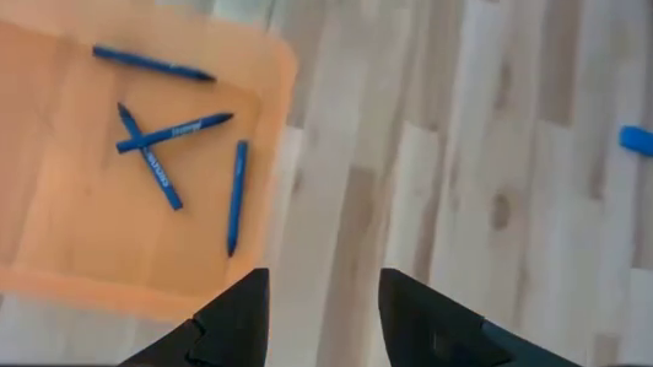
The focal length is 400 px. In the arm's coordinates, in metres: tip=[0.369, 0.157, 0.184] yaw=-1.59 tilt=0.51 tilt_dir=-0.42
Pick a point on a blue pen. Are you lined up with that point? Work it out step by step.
Blue pen: at (129, 123)
Where the gripper would land: (252, 276)
Offset right in the picture ~ -0.092 m
Offset up in the picture ~ 0.109 m
Picture right, in the arm's axes = (cos(yaw), sin(yaw)) = (cos(-1.59), sin(-1.59)) = (-0.019, -1.000)
Picture up, in the arm's axes = (-sin(yaw), cos(yaw)) = (1.000, -0.019)
Move = offset right * picture right + offset up * picture up = -0.092 * (-0.019, -1.000) + 0.109 * (1.000, -0.019) = (0.111, 0.090) m
New position = tip + move = (0.369, 0.157) + (0.111, 0.090) = (0.480, 0.247) m
Length of the move = sqrt(0.111**2 + 0.090**2) = 0.143 m
Lined up (within 0.02 m)? 0.143 >= 0.02, so no
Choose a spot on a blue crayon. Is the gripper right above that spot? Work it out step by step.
Blue crayon: at (151, 138)
Where the gripper would land: (252, 276)
Offset right in the picture ~ -0.076 m
Offset up in the picture ~ 0.099 m
Picture right, in the arm's axes = (cos(yaw), sin(yaw)) = (cos(-1.59), sin(-1.59)) = (-0.019, -1.000)
Picture up, in the arm's axes = (-sin(yaw), cos(yaw)) = (1.000, -0.019)
Move = offset right * picture right + offset up * picture up = -0.076 * (-0.019, -1.000) + 0.099 * (1.000, -0.019) = (0.100, 0.074) m
New position = tip + move = (0.369, 0.157) + (0.100, 0.074) = (0.469, 0.231) m
Length of the move = sqrt(0.100**2 + 0.074**2) = 0.124 m
Lined up (within 0.02 m)? 0.124 >= 0.02, so no
